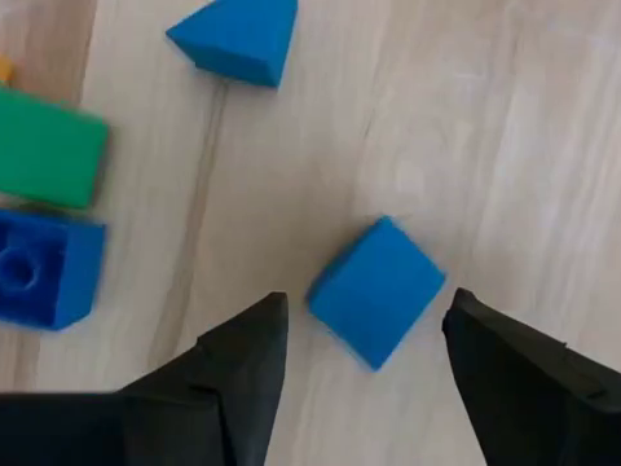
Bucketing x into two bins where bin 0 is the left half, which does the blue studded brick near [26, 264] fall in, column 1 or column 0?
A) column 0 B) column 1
A) column 0
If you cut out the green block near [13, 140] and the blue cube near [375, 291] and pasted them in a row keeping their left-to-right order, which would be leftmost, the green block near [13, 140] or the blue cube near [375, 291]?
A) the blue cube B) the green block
B) the green block
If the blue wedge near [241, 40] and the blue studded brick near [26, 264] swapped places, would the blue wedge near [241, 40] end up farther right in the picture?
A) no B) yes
A) no
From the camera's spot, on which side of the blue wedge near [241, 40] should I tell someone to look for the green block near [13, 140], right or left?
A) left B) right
A) left
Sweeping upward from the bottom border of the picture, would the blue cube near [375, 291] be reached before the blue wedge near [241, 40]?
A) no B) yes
B) yes
